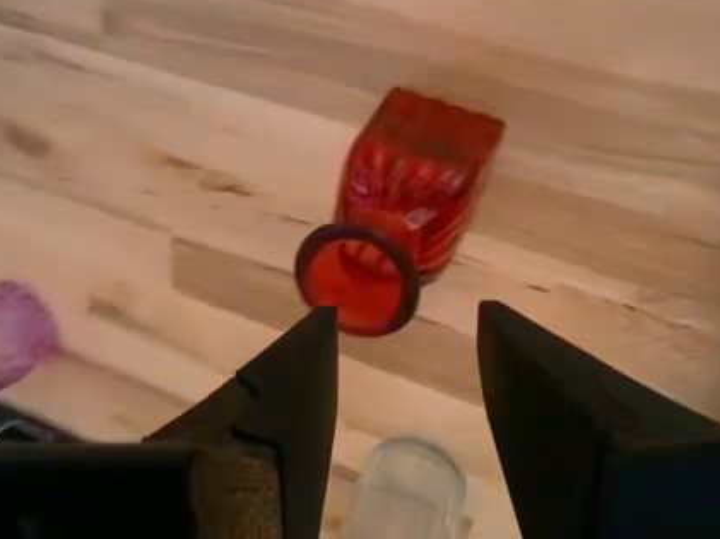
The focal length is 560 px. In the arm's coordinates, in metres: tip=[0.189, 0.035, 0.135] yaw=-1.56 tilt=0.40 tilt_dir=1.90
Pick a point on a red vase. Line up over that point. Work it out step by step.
Red vase: at (382, 250)
Where the gripper would land: (514, 124)
Error right in the image ≈ -0.020 m
Error up in the image ≈ -0.009 m
Image right, in the arm's axes = (cos(yaw), sin(yaw)) = (cos(-1.56), sin(-1.56)) = (0.011, -1.000)
Image up, in the arm's axes = (-sin(yaw), cos(yaw)) = (1.000, 0.011)
Move = error right · image right + error up · image up = -0.020 · (0.011, -1.000) + (-0.009) · (1.000, 0.011) = (-0.009, 0.020) m
Target = tip + move = (0.189, 0.035) + (-0.009, 0.020) = (0.180, 0.055) m
Distance to move = √((-0.009)² + 0.020²) = 0.022 m
Lined up before moving (within 0.02 m)? 0.022 ≥ 0.02, so no
